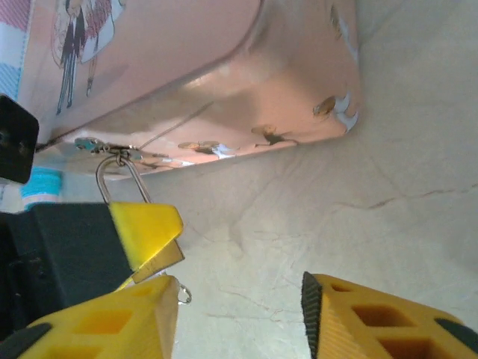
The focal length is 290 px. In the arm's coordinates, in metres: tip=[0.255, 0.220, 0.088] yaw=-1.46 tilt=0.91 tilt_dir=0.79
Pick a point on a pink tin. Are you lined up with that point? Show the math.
Pink tin: at (247, 81)
Where the gripper would land, going straight down: (333, 271)
Error right in the image ≈ 0.008 m (measured parallel to the ground, though from here the point appears left of the landing spot)
Error up in the image ≈ 0.069 m
Image right, in the arm's axes = (cos(yaw), sin(yaw)) = (cos(-1.46), sin(-1.46)) = (0.111, -0.994)
Image up, in the arm's axes = (-sin(yaw), cos(yaw)) = (0.994, 0.111)
Move = error right × image right + error up × image up = 0.008 × (0.111, -0.994) + 0.069 × (0.994, 0.111) = (0.069, 0.000) m
Target = tip + move = (0.255, 0.220) + (0.069, 0.000) = (0.324, 0.220) m
Length of the move = √(0.069² + 0.000²) = 0.069 m
Lined up (within 0.02 m)? 0.069 ≥ 0.02, so no
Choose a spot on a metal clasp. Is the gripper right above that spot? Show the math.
Metal clasp: at (112, 147)
Where the gripper would land, going straight down: (333, 271)
Error right in the image ≈ -0.104 m
Error up in the image ≈ 0.072 m
Image right, in the arm's axes = (cos(yaw), sin(yaw)) = (cos(-1.46), sin(-1.46)) = (0.111, -0.994)
Image up, in the arm's axes = (-sin(yaw), cos(yaw)) = (0.994, 0.111)
Move = error right × image right + error up × image up = -0.104 × (0.111, -0.994) + 0.072 × (0.994, 0.111) = (0.060, 0.111) m
Target = tip + move = (0.255, 0.220) + (0.060, 0.111) = (0.315, 0.331) m
Length of the move = √(0.060² + 0.111²) = 0.126 m
Lined up (within 0.02 m)? 0.126 ≥ 0.02, so no
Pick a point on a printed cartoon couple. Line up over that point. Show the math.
Printed cartoon couple: at (74, 37)
Where the gripper would land, going straight down: (333, 271)
Error right in the image ≈ -0.121 m
Error up in the image ≈ 0.144 m
Image right, in the arm's axes = (cos(yaw), sin(yaw)) = (cos(-1.46), sin(-1.46)) = (0.111, -0.994)
Image up, in the arm's axes = (-sin(yaw), cos(yaw)) = (0.994, 0.111)
Move = error right × image right + error up × image up = -0.121 × (0.111, -0.994) + 0.144 × (0.994, 0.111) = (0.130, 0.136) m
Target = tip + move = (0.255, 0.220) + (0.130, 0.136) = (0.385, 0.356) m
Length of the move = √(0.130² + 0.136²) = 0.188 m
Lined up before the move (within 0.02 m)? 0.188 ≥ 0.02, so no
